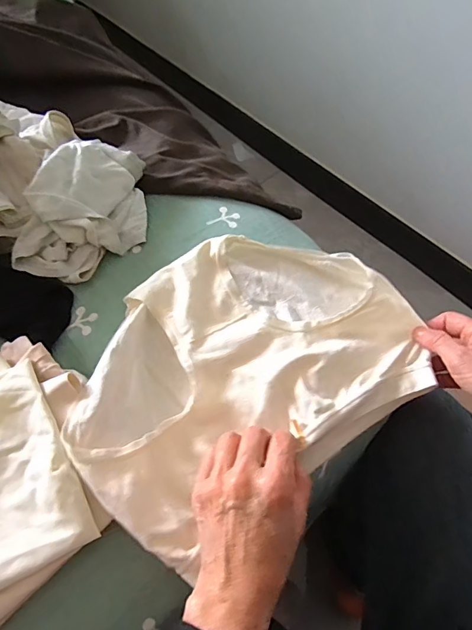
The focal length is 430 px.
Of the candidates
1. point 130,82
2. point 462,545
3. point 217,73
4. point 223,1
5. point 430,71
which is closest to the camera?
point 462,545

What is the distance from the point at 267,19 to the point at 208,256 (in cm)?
99.2

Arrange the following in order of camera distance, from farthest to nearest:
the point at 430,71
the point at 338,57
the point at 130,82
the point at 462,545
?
the point at 338,57, the point at 430,71, the point at 130,82, the point at 462,545

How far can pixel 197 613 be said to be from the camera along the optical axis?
0.880 feet

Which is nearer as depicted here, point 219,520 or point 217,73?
point 219,520

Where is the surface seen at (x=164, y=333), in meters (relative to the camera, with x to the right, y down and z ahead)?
(-0.067, 0.017, 0.401)

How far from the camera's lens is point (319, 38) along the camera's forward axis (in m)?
1.046

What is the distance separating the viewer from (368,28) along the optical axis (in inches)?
36.88

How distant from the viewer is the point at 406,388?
1.309ft

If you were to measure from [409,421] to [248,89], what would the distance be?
1.168m

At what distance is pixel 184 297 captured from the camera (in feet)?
1.337

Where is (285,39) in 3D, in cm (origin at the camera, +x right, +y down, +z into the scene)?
(13.1, -71.8, 111.7)

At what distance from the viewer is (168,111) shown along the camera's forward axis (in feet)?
1.876

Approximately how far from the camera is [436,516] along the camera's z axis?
407mm

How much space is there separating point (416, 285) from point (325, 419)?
2.788 feet

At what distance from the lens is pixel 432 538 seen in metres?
0.404

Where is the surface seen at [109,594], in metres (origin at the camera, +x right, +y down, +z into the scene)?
(-0.097, 0.213, 0.326)

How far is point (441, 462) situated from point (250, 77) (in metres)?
1.200

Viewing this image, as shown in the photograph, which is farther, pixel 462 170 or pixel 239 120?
pixel 239 120

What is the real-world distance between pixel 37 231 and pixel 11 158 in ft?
0.295

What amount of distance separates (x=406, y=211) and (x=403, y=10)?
0.421m

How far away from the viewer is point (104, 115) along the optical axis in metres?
0.546
